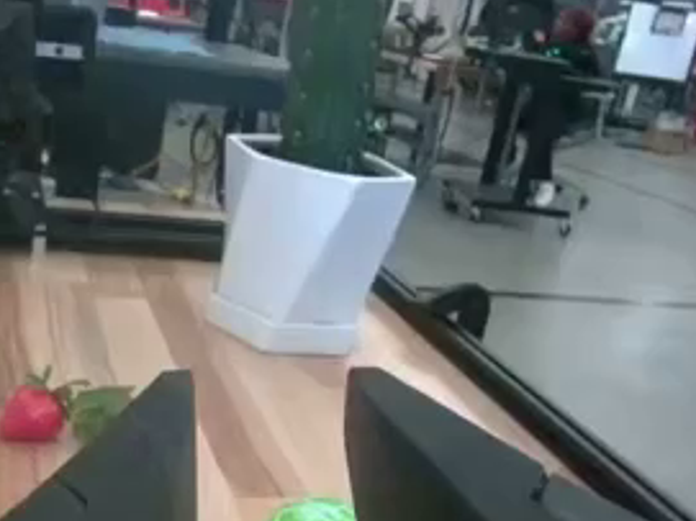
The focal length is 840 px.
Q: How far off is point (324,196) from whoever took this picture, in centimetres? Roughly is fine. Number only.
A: 59
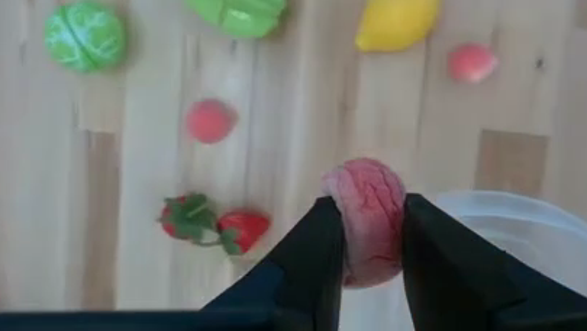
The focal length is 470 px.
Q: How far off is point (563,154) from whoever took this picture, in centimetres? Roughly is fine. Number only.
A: 31
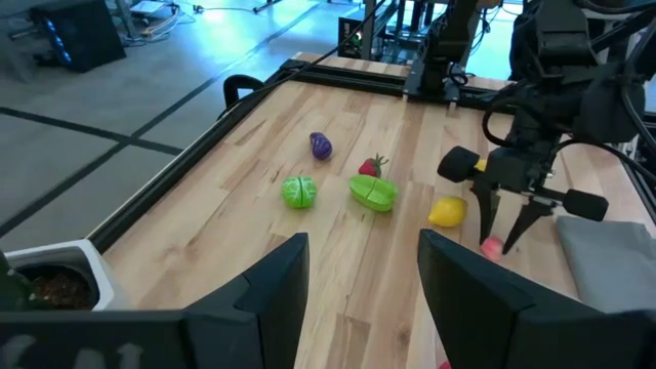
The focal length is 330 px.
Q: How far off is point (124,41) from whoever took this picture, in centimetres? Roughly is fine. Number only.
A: 329
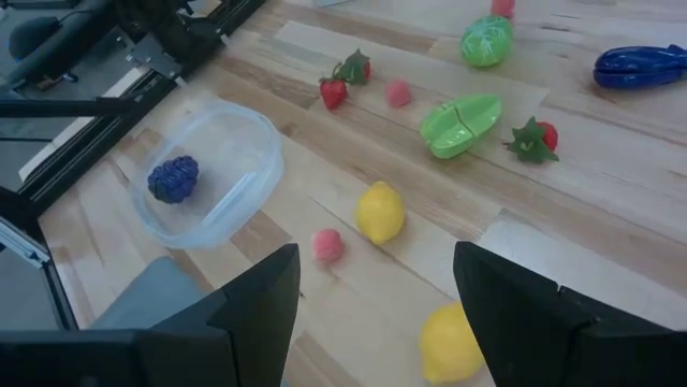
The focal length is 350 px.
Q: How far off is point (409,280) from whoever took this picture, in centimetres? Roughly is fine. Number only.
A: 29
